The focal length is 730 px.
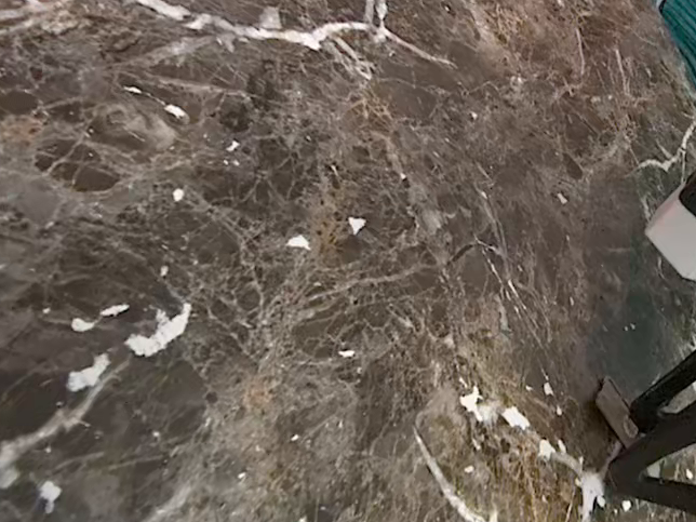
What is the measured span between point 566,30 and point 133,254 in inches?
13.50

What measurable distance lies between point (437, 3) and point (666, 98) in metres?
0.26

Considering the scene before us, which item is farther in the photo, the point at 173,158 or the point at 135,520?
the point at 173,158

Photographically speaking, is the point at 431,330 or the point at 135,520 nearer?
the point at 135,520

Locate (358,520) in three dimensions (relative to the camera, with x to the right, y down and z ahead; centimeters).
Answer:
(0.6, 7.7, 24.5)

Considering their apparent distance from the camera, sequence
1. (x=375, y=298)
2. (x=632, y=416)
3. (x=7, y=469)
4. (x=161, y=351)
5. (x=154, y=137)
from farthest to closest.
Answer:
(x=632, y=416) > (x=375, y=298) > (x=154, y=137) > (x=161, y=351) > (x=7, y=469)

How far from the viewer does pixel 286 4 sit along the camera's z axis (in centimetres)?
32.1

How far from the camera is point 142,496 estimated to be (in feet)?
0.71

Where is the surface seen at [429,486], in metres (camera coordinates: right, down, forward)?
(0.030, 0.075, 0.266)

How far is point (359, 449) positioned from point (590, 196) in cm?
22.6

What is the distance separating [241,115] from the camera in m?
0.28

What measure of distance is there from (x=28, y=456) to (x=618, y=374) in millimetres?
259

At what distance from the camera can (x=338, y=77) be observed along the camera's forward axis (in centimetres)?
32.1

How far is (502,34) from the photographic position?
0.42 metres

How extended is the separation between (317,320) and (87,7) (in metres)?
0.11

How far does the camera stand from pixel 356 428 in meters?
0.26

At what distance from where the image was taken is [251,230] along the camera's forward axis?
26.6 centimetres

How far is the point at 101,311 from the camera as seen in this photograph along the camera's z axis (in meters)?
0.23

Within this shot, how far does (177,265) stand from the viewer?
24.7 cm

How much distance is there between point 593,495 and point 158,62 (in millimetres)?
233

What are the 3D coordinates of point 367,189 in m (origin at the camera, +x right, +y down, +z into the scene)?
(0.011, -0.027, 0.306)

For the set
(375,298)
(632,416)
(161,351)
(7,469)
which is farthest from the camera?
(632,416)

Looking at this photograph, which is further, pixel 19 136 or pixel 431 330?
pixel 431 330
